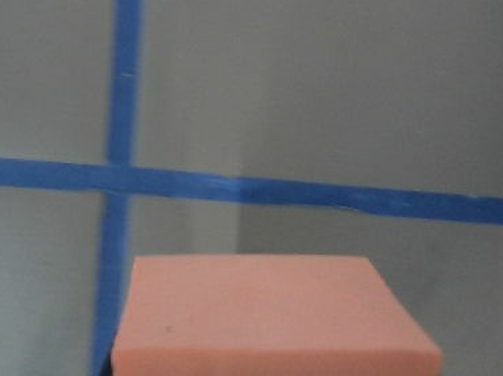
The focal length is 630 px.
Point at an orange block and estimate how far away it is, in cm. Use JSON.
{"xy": [244, 353], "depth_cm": 12.2}
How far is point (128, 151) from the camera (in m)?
0.225
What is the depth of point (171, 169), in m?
0.226
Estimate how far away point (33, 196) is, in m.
0.224
